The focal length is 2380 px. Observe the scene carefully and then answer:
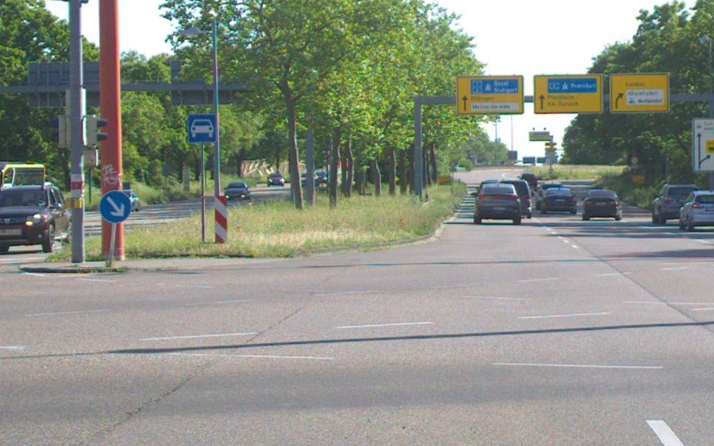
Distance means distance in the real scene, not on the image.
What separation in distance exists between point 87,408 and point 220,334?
8.03 m

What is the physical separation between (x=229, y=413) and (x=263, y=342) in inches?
282

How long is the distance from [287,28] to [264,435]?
64616 mm

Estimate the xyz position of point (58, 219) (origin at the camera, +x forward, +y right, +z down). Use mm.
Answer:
(55210, -6866, -84)

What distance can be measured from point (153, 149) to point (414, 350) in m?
22.6

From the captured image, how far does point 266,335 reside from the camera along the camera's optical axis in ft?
80.1

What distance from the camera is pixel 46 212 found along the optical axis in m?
55.0

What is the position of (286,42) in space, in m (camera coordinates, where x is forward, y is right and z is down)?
(80.02, -2.36, -6.03)

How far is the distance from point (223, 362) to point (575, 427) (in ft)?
19.3

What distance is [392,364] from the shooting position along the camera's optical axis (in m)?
20.3

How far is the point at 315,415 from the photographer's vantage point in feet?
52.4

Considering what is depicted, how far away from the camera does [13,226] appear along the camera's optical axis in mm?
54746

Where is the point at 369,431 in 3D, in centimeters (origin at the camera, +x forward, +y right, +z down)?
(1501, 8, 130)

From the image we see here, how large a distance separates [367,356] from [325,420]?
18.3 ft

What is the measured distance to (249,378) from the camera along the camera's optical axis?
1887 centimetres

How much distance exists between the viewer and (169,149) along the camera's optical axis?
43.5 metres

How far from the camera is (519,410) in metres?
16.4

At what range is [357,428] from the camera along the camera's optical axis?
596 inches
